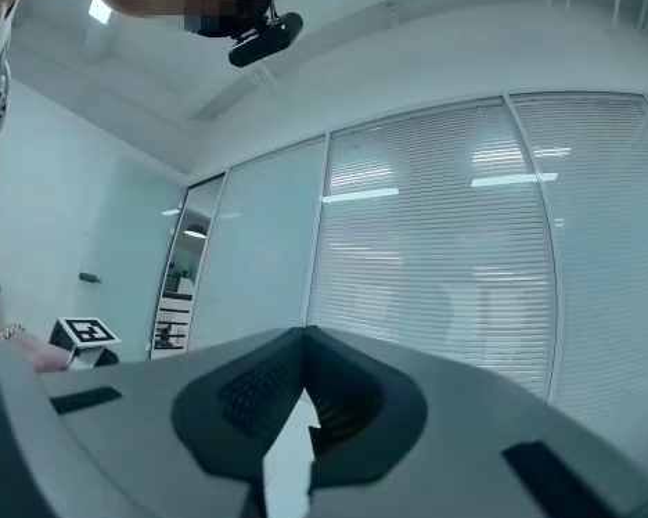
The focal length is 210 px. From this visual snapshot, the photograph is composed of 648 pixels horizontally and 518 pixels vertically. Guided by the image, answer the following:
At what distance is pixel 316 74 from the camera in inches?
56.59

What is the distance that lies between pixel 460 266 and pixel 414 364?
2.892ft

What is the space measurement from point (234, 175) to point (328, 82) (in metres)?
1.134

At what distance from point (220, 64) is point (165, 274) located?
7.916ft

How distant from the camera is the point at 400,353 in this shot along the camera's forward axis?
0.275 ft

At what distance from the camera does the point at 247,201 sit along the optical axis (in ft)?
4.777

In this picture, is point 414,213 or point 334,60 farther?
point 334,60

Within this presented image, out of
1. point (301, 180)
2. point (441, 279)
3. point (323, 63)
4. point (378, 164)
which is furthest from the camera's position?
point (323, 63)

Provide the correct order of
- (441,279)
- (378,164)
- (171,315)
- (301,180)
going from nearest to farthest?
(441,279)
(378,164)
(301,180)
(171,315)

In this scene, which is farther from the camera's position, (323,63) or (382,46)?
(323,63)

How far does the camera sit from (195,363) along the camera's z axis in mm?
67

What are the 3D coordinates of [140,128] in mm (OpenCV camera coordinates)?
(-2073, -1428, 1548)

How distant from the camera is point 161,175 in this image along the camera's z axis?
181.0 centimetres

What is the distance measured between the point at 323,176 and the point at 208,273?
112.8 centimetres

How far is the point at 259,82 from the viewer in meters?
1.628

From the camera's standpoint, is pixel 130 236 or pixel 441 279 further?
pixel 130 236

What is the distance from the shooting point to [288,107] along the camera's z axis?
1.492 metres

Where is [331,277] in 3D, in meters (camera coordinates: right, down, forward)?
(0.038, 0.093, 1.045)

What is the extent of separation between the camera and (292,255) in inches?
46.22

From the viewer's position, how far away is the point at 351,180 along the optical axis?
1.101 metres

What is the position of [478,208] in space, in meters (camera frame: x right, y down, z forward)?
(0.667, -0.194, 0.786)

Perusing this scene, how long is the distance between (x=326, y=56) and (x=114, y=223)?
2667 millimetres

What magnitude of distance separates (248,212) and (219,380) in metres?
1.497
